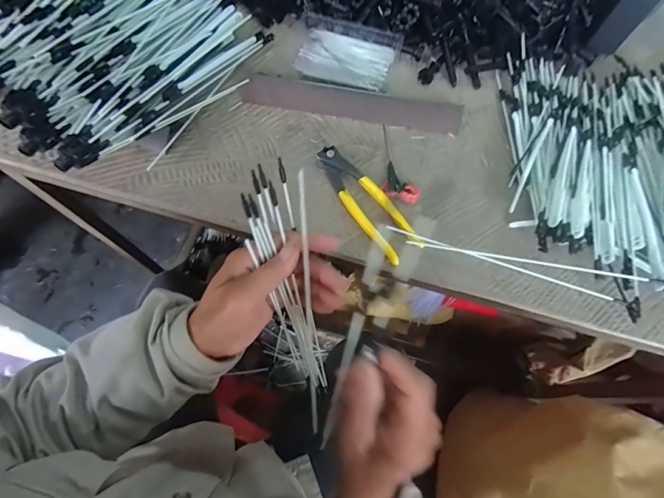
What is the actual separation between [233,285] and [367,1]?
1.544 ft

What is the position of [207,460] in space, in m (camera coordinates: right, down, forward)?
(-0.131, 0.222, 0.381)

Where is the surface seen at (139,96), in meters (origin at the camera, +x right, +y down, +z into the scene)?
(-0.208, -0.165, 0.392)

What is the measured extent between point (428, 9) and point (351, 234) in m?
0.348

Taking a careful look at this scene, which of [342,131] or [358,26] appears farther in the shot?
[358,26]

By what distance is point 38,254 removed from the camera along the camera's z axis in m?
1.255

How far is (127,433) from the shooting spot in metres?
0.299

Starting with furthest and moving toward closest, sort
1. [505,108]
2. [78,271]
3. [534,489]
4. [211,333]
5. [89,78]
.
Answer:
[78,271]
[534,489]
[505,108]
[89,78]
[211,333]

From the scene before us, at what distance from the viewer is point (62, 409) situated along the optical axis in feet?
0.908

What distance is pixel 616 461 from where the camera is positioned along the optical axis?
538 mm

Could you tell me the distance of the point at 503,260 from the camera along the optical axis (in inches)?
14.91

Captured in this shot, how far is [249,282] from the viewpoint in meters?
0.270

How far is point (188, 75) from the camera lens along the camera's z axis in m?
0.433

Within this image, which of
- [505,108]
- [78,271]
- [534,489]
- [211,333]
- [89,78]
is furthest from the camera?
[78,271]

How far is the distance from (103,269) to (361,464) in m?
1.296

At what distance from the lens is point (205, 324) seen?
0.887ft

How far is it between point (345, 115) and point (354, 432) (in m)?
0.382

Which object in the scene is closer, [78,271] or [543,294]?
[543,294]

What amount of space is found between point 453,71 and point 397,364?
0.444 meters

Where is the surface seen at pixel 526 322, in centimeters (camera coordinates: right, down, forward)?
(56.5, 21.4, 105.5)

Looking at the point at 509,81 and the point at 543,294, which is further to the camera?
the point at 509,81

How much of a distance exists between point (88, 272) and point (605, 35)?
57.75 inches

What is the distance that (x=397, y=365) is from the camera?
22.6 cm
